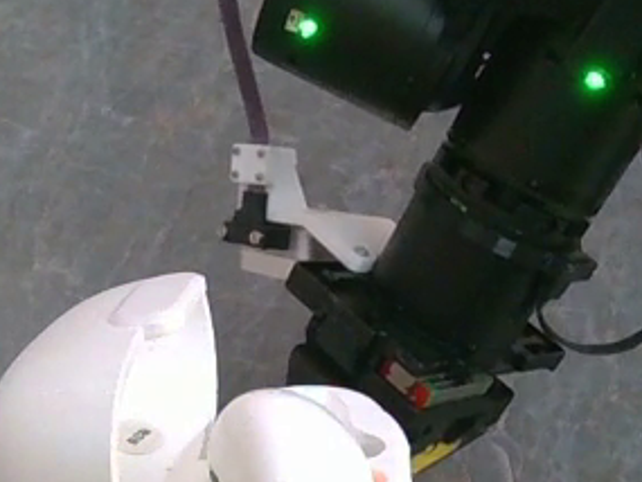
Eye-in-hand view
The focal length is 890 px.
Pixel x=348, y=73 — depth? -> 28.2 centimeters.
Is pixel x=602, y=462 farther from the camera than pixel x=334, y=215, or is it the other way around? -> Pixel x=602, y=462.
i need the depth for pixel x=562, y=109 -> 27.1 centimeters.
What distance separates pixel x=305, y=316 from the camera? -> 45.9 centimeters.
How far back from the lens is pixel x=458, y=429? -> 31.7 centimeters.
Quick one: depth of pixel x=514, y=215? -> 28.4 centimeters.
Estimate how far pixel x=602, y=462 lies from pixel x=348, y=73 in the physical scene. -> 24.2 centimeters.
